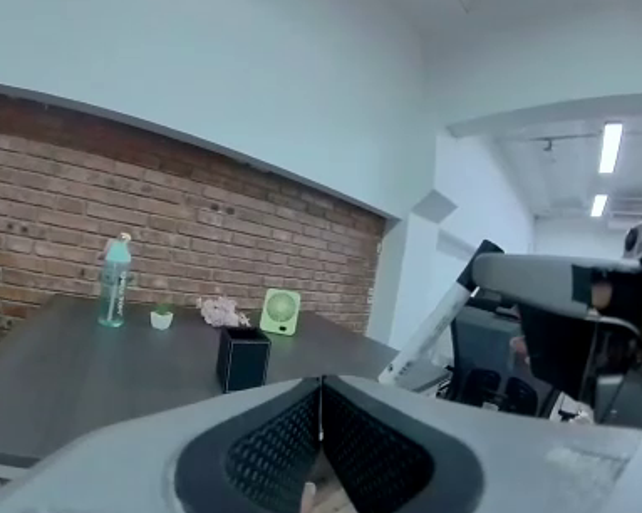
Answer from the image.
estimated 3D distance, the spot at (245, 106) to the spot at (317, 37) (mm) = 653
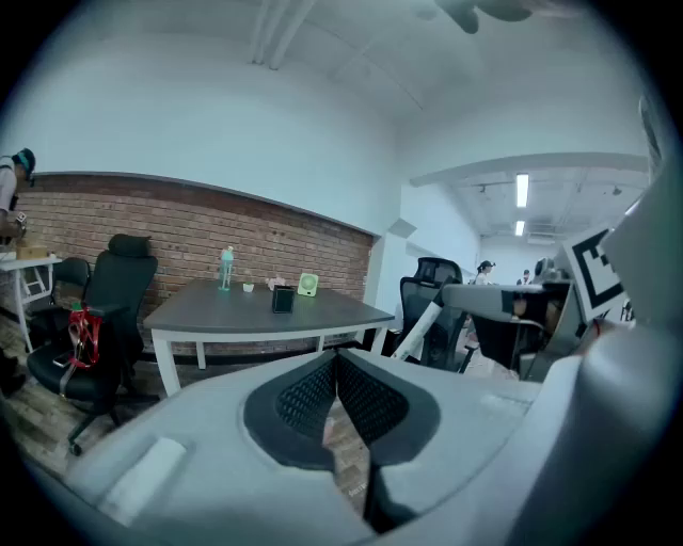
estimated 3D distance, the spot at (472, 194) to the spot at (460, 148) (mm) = 2548
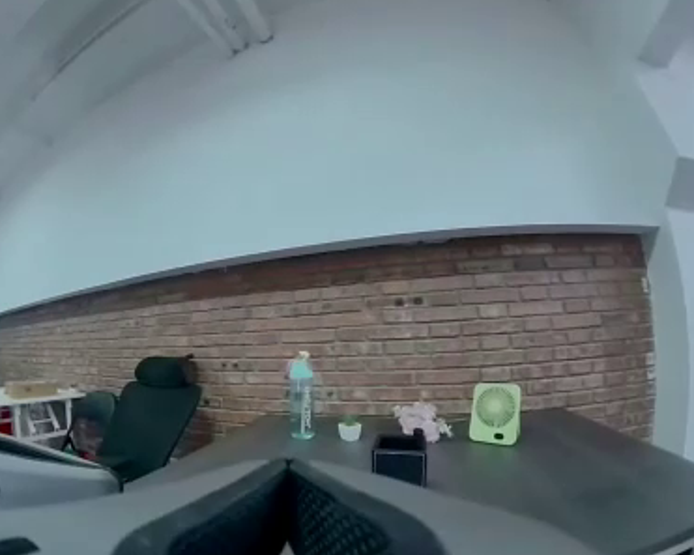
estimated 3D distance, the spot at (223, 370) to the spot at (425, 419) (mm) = 906
